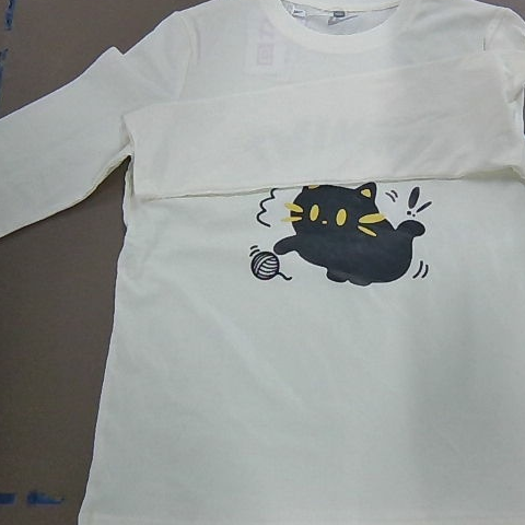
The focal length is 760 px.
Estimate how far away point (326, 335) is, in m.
0.813
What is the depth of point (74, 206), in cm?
86.2
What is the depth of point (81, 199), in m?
0.862
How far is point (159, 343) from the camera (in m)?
0.810
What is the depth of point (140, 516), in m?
0.744
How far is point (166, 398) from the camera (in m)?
0.792
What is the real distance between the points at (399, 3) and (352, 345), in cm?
43.8
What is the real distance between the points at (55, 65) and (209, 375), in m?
0.433
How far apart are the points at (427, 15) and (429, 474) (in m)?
0.544
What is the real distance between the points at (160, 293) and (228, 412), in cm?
14.9
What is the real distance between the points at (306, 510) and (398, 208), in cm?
33.3
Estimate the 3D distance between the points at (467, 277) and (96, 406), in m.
0.413
